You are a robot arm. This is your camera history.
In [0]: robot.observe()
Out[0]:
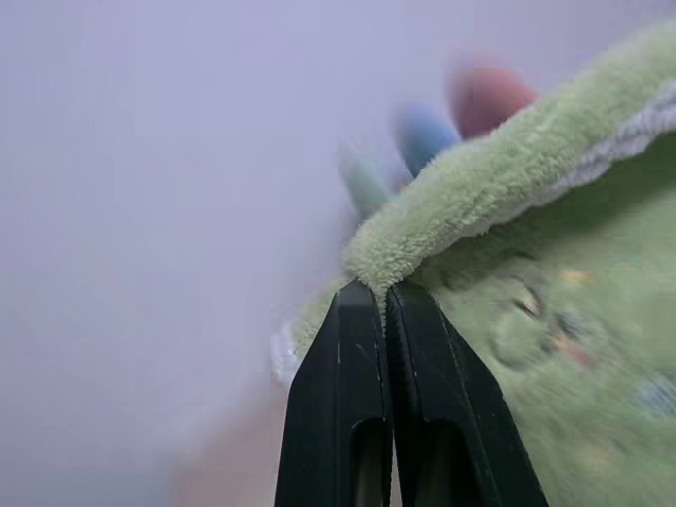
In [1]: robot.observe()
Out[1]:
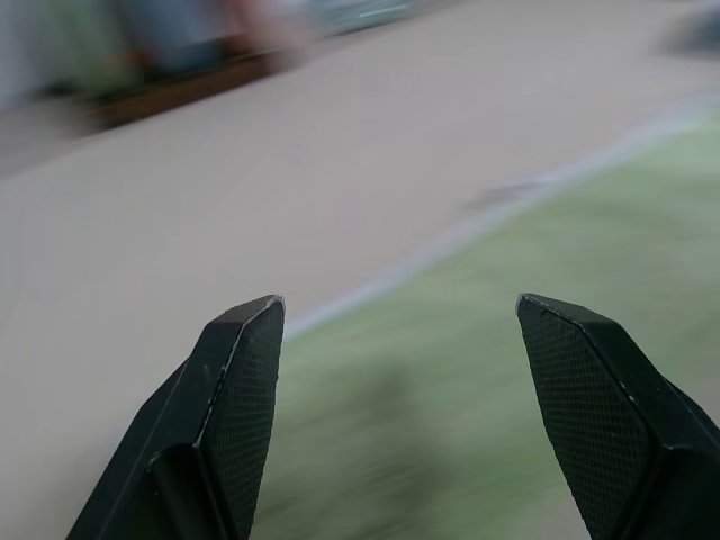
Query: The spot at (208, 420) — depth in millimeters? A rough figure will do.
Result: ~60 mm.
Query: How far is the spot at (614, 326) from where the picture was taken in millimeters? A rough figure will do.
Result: ~75 mm.
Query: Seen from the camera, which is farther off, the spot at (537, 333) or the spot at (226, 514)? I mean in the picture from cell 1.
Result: The spot at (537, 333).
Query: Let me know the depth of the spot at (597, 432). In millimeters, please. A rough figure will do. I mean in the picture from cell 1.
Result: ~70 mm.
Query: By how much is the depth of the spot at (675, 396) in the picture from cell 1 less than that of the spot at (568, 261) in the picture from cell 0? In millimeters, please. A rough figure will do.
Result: 46 mm.
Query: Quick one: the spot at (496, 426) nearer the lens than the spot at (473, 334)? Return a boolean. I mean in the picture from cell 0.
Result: True
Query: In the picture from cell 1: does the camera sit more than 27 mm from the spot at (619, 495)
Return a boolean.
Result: True
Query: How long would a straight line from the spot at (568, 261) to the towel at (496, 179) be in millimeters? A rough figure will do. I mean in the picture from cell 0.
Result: ~37 mm.
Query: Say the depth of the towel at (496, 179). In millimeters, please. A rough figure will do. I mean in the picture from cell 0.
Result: ~90 mm.
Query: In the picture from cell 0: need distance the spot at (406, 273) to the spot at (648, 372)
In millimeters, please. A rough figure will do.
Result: ~56 mm.
